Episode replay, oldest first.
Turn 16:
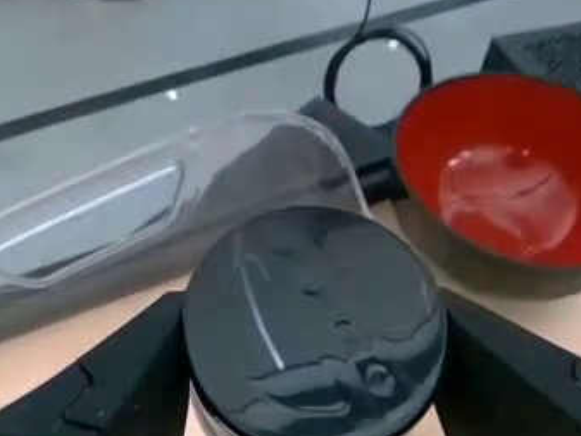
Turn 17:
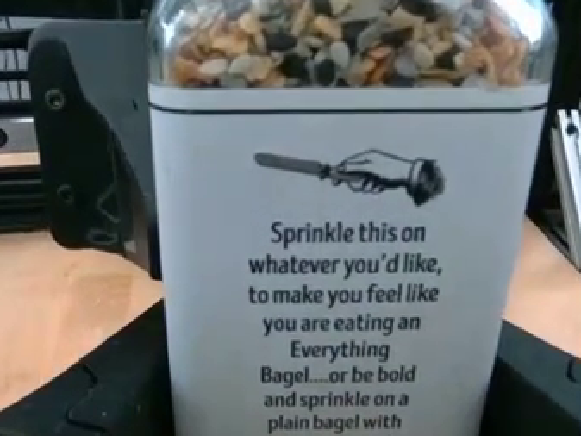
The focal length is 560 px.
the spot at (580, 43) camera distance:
19 inches
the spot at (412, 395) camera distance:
3 inches
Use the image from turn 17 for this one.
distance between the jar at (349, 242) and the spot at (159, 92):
1 inch
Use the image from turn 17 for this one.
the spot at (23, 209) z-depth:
19 inches
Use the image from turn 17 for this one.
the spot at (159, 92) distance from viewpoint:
2 inches
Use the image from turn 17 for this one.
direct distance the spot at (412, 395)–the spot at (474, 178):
1 inch
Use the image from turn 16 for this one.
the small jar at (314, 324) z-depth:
3 inches
